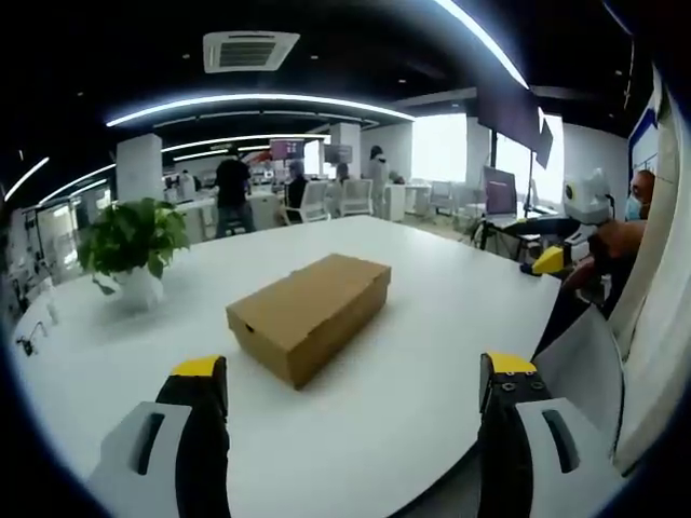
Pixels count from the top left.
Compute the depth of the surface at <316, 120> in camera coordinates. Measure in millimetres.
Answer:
5832 millimetres
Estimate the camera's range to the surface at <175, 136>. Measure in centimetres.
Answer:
413.2 centimetres
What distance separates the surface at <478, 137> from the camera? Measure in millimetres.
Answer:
4040 millimetres
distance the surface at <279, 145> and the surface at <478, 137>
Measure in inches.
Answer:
164.0 inches
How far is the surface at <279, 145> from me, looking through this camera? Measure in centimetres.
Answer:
307.8 centimetres
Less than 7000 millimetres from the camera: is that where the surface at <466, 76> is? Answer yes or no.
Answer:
yes
